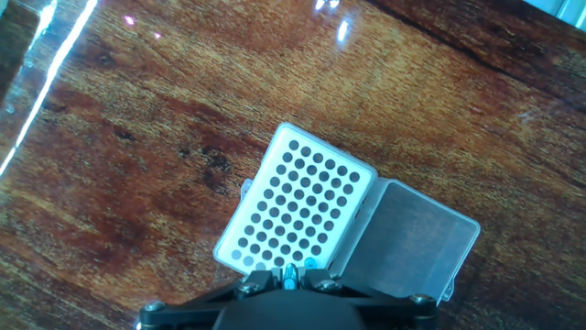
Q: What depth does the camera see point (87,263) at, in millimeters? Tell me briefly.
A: The range from the camera to point (87,263) is 378 mm.
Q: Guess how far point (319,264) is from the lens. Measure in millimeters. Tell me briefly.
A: Along the camera's viewing axis, point (319,264) is 318 mm out.
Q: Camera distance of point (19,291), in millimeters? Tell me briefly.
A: Relative to the camera, point (19,291) sits at a depth of 379 mm.
